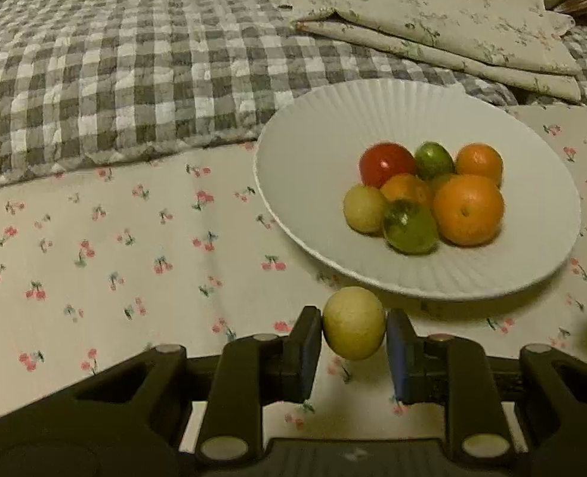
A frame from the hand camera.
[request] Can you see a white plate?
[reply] Yep
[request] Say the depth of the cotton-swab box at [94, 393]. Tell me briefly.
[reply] I can't tell, because I don't see any cotton-swab box.
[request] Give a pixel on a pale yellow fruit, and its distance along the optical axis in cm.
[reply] [353, 324], 14.6 cm
